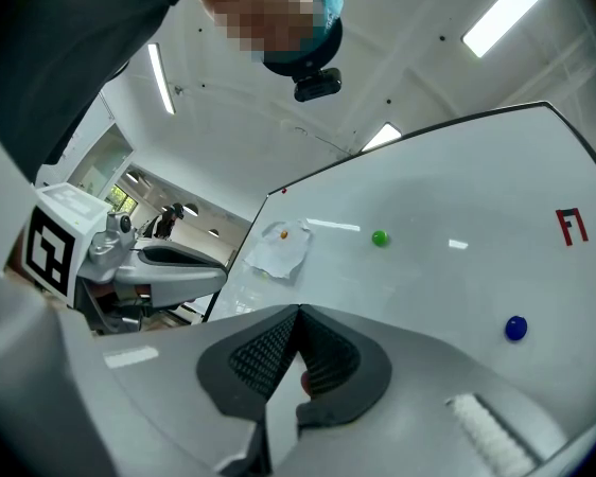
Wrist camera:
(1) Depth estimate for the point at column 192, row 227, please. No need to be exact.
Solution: It's 183 inches away.
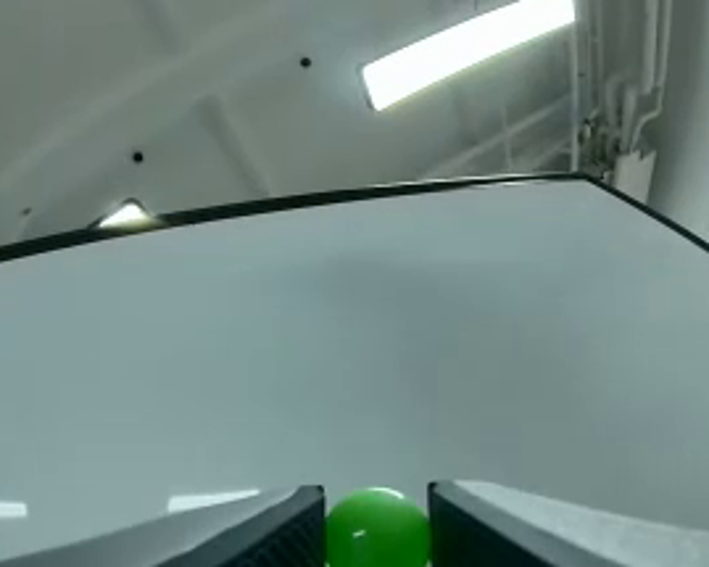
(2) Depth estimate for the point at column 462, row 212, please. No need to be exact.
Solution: It's 15 inches away.
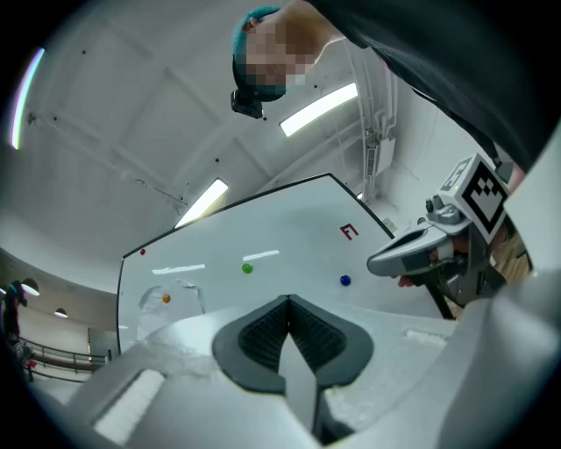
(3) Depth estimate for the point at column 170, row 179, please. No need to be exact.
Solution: It's 73 inches away.
